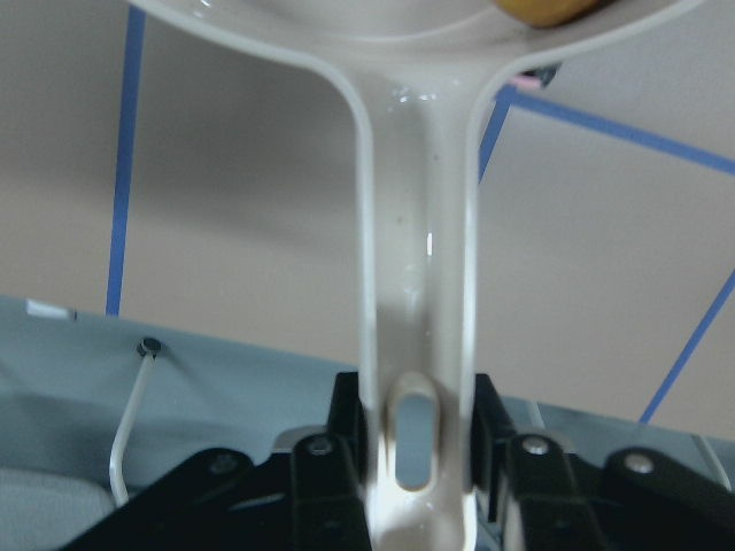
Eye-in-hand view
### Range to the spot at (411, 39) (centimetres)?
Approx. 16.7 centimeters.

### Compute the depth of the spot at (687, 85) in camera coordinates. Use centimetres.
Approx. 36.8 centimeters.

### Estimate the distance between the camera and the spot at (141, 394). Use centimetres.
Approx. 124.8 centimeters.

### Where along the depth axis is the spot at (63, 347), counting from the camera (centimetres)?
Approx. 133.9 centimeters.

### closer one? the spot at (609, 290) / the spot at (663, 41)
The spot at (663, 41).

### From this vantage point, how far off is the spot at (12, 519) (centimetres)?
Approx. 103.4 centimeters.

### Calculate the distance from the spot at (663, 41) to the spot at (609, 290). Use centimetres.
Approx. 18.5 centimeters.

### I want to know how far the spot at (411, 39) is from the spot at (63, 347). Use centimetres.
Approx. 143.9 centimeters.

